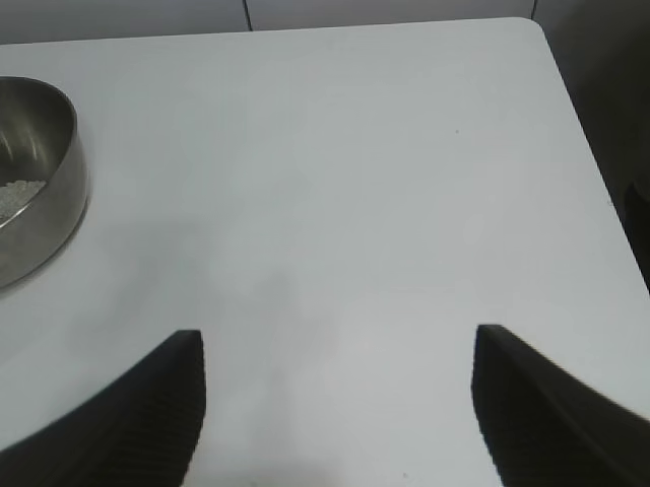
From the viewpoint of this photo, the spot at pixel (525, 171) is 46 cm away.
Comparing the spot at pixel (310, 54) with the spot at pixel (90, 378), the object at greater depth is the spot at pixel (310, 54).
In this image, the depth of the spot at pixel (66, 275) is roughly 39 cm.
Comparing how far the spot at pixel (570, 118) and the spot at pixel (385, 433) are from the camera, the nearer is the spot at pixel (385, 433).
